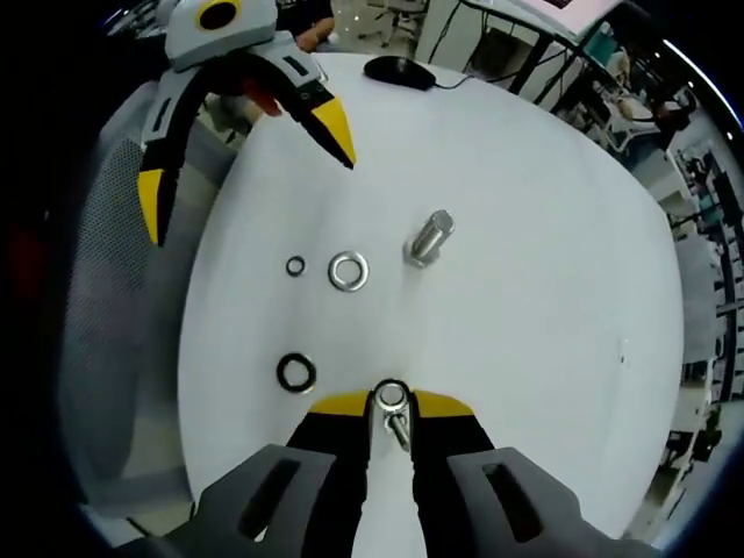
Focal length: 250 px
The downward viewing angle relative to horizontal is 76°.
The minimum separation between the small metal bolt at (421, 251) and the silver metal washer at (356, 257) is 3.4 centimeters.
